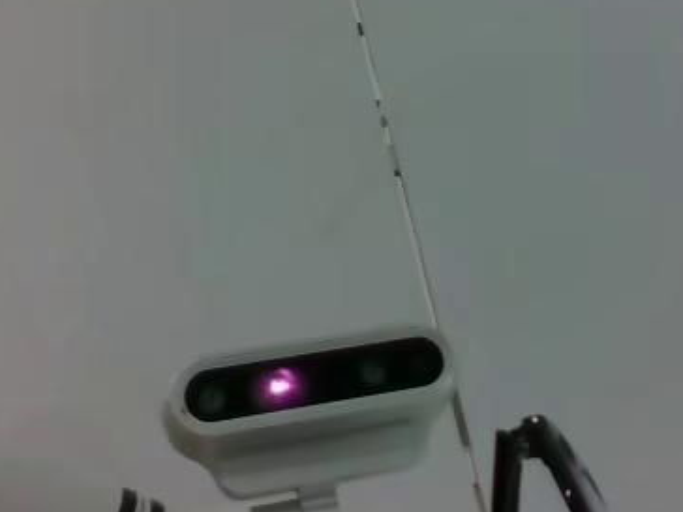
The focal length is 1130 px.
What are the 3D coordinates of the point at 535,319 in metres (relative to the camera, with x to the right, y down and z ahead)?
(0.135, 0.045, 0.784)

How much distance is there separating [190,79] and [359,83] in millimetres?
112

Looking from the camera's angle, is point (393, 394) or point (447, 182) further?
point (447, 182)

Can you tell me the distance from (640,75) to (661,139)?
46mm

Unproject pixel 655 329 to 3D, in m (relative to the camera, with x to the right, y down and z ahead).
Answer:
(0.220, 0.051, 0.785)

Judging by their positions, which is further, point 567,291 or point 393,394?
point 567,291

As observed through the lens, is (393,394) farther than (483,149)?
No

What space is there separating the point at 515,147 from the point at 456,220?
0.064 m

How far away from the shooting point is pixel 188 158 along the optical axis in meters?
0.765

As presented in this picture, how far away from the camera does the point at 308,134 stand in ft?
2.508

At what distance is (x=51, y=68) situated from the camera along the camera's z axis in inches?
29.80

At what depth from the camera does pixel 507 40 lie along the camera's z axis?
759mm

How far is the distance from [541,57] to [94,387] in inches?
14.79

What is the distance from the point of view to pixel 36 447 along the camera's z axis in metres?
0.793

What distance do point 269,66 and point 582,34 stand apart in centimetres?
21.3

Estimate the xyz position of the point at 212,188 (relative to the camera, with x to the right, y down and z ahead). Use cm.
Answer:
(-8.6, -4.5, 76.8)

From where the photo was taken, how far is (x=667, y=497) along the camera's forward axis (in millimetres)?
801

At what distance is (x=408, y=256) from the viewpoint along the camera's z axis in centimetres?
77.5

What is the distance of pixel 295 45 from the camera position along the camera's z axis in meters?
0.757

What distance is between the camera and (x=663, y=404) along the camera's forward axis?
792mm

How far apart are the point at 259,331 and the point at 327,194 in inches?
4.11
